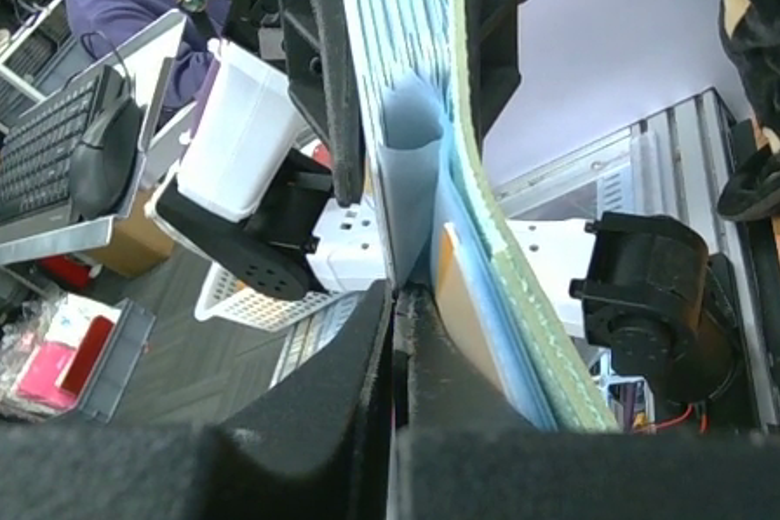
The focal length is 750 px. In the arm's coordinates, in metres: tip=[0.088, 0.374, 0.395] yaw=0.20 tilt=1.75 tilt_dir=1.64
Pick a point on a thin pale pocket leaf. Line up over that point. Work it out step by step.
Thin pale pocket leaf: at (411, 162)
Where the gripper would land: below the picture
Error right in the picture ≈ 0.028 m
Error up in the picture ≈ -0.013 m, ignoring height (the point only appears above the landing spot because of the viewpoint)
Picture right, in the arm's axes = (cos(yaw), sin(yaw)) = (cos(0.20), sin(0.20)) = (0.980, 0.199)
Picture up, in the arm's axes = (-sin(yaw), cos(yaw)) = (-0.199, 0.980)
Move = error right × picture right + error up × picture up = 0.028 × (0.980, 0.199) + (-0.013) × (-0.199, 0.980) = (0.030, -0.007) m
Goal = tip + move = (0.088, 0.374) + (0.030, -0.007) = (0.118, 0.367) m
Length of the move = √(0.030² + (-0.007)²) = 0.031 m
Lined up before moving (within 0.02 m)? 0.031 ≥ 0.02, so no
